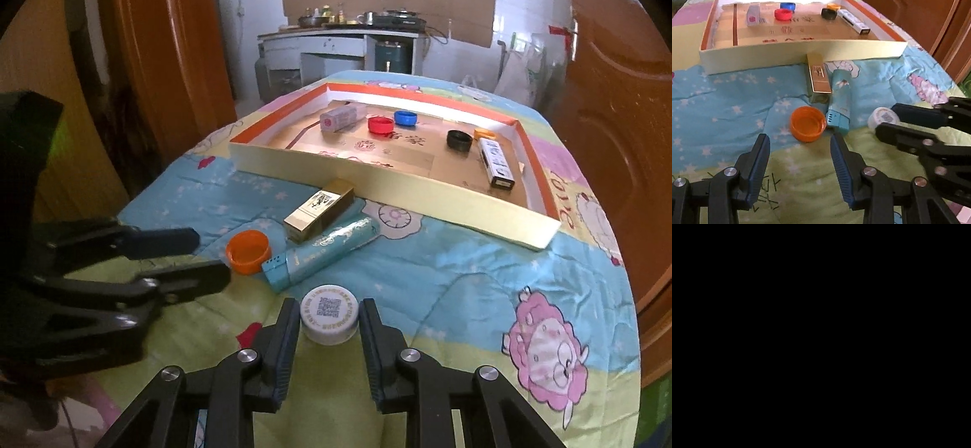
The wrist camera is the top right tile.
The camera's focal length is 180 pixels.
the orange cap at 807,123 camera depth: 15 cm
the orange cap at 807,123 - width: 3 cm
